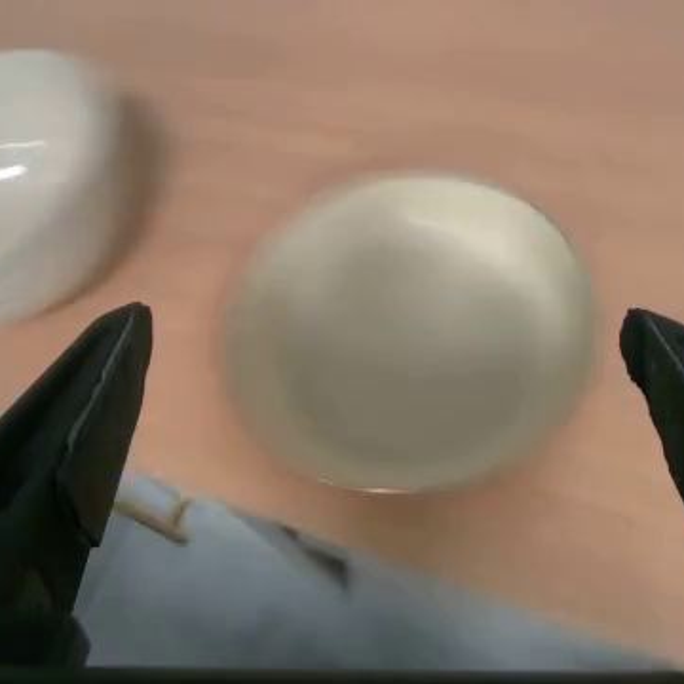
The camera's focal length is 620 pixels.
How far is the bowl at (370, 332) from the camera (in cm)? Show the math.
Physical span ≈ 14.7 cm
Edges: (225, 332), (591, 332)
Apparent span = 591 - 225 = 366 px
Depth = focal length * physical span / apparent span = 620 * 14.7 / 366 = 24.9 cm
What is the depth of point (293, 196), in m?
0.31
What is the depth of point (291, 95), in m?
0.36
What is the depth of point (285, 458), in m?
0.22
